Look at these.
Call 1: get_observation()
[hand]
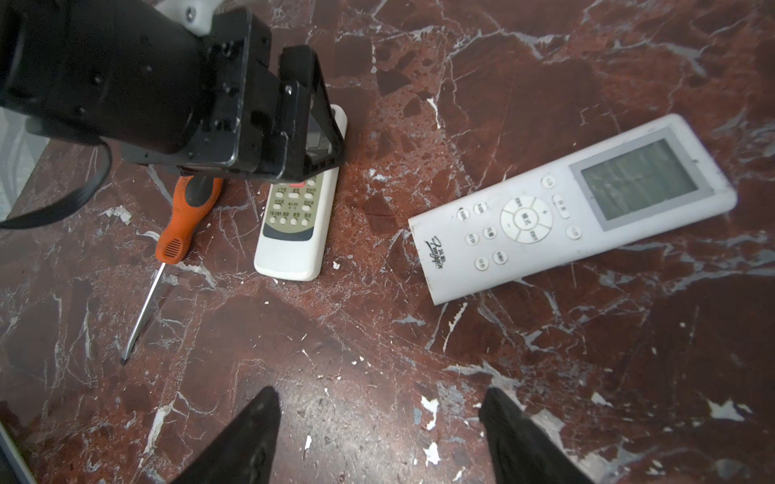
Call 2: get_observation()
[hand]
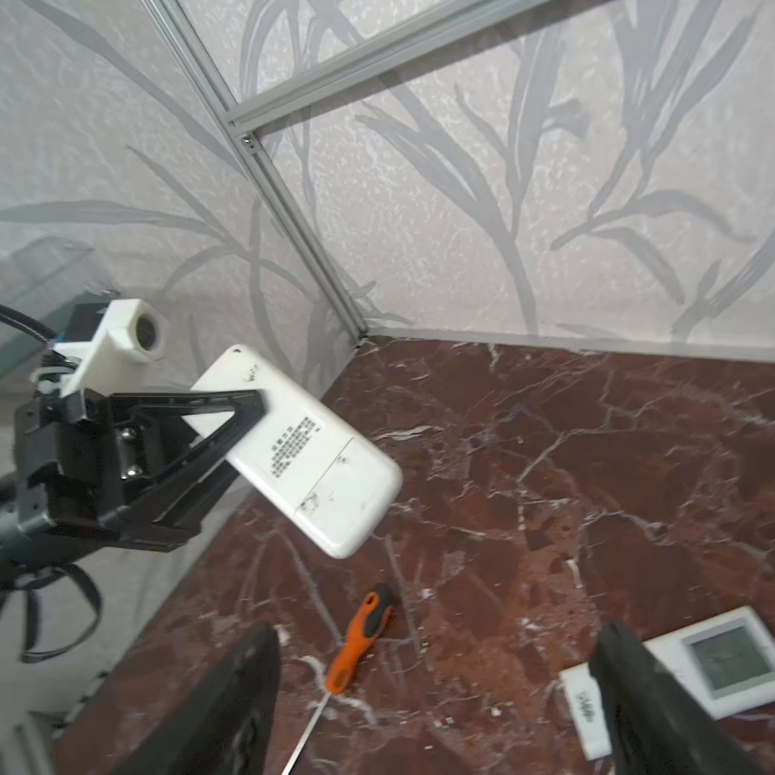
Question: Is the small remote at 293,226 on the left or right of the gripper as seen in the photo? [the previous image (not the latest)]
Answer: left

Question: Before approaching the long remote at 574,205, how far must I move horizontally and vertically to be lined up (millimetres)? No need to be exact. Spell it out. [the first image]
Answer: right by one hundred eleven millimetres and up by thirty-eight millimetres

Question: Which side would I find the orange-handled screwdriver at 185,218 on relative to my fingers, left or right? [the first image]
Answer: left

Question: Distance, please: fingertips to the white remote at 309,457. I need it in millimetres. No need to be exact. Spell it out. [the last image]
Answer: one hundred fifty-four millimetres

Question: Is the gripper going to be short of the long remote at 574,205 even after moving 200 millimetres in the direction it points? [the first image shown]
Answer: no

